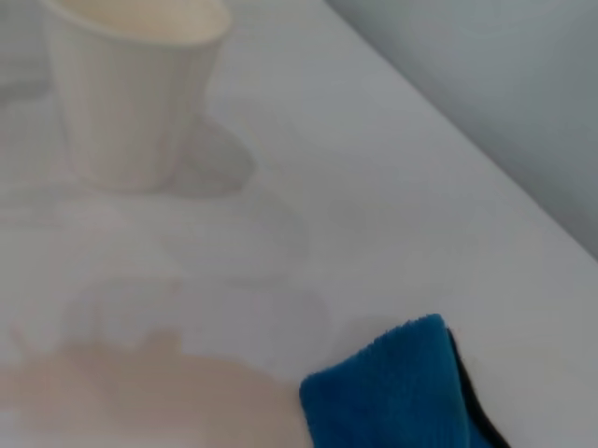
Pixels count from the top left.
camera distance difference point <211, 184> vs point <293, 399>:
7 centimeters.
distance from camera to point <439, 218>:
33 centimeters.
point <548, 147> depth:
37 centimeters.
point <561, 354> camera range:
28 centimeters.
nearest pick (point <299, 170>, point <83, 301>):
Point <83, 301>.
